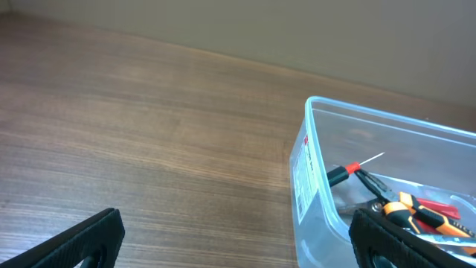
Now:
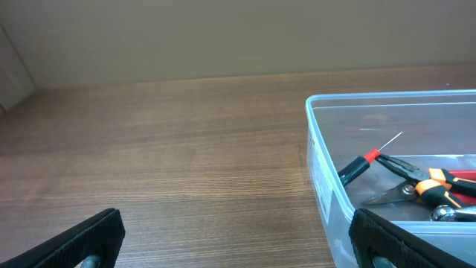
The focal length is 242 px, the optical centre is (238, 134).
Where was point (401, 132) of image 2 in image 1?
[383, 153]
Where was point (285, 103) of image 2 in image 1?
[278, 97]
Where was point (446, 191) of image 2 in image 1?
[410, 216]
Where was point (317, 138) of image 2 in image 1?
[312, 138]
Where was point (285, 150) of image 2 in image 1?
[269, 143]
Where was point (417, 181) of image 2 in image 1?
[387, 201]
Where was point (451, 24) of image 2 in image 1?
[446, 64]
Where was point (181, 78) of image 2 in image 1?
[177, 43]
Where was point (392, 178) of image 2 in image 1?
[364, 193]
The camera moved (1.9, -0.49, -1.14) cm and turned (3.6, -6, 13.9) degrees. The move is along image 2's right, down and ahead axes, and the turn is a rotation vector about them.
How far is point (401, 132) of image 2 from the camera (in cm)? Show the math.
Match in image 1: (383, 153)
Lens distortion: small
Without the rotation = (383, 153) rotated by (-3.6, 6, -13.9) degrees = (422, 129)
Shift in x = 422 − 401 = 21 px
Pixels from centre = 422 − 238 = 184 px
Depth = (focal length × move right − pixels from centre × move ahead) ÷ shift = (242 × 1.9 − 184 × (-1.14)) ÷ 21 = (459.8 − (-209.76)) ÷ 21 = 669.56 ÷ 21 = 31.9 cm
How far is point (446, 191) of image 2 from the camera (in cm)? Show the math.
Match in image 1: (410, 216)
Lens distortion: small
Without the rotation = (410, 216) rotated by (-3.6, 6, -13.9) degrees = (474, 189)
Shift in x = 474 − 446 = 28 px
Pixels from centre = 474 − 238 = 236 px
Depth = (focal length × move right − pixels from centre × move ahead) ÷ shift = (242 × 1.9 − 236 × (-1.14)) ÷ 28 = (459.8 − (-269.04)) ÷ 28 = 728.84 ÷ 28 = 26.0 cm
